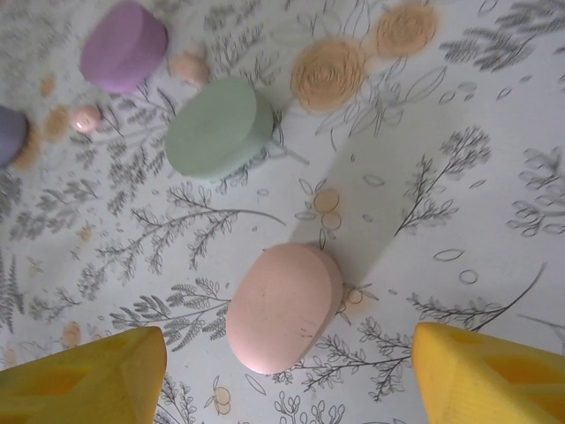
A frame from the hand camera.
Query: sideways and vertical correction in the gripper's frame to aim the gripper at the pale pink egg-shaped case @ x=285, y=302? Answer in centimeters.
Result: 0.1 left, then 2.3 down
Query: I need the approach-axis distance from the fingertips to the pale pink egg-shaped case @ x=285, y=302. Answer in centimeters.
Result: 4.5
